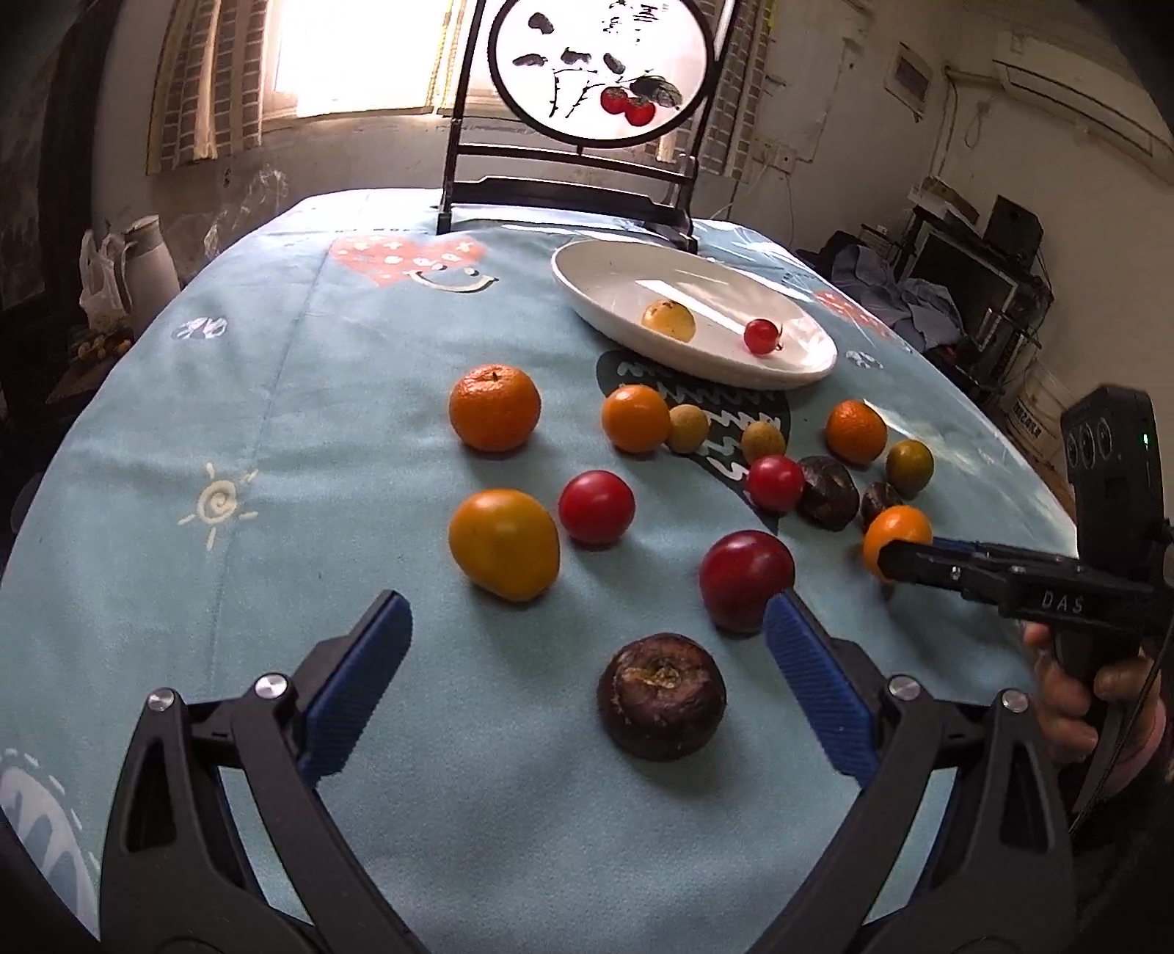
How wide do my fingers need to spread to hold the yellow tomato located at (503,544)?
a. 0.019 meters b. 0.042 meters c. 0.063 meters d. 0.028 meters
b.
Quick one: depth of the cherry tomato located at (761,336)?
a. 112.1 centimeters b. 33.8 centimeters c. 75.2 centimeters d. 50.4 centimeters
b.
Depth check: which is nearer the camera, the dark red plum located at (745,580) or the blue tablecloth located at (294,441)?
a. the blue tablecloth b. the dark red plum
b.
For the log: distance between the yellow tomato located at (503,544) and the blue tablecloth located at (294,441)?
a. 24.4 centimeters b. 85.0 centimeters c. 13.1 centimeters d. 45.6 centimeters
c.
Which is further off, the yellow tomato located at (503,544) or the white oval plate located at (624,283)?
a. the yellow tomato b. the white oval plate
b.
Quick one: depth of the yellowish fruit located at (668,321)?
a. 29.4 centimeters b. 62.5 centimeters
a.
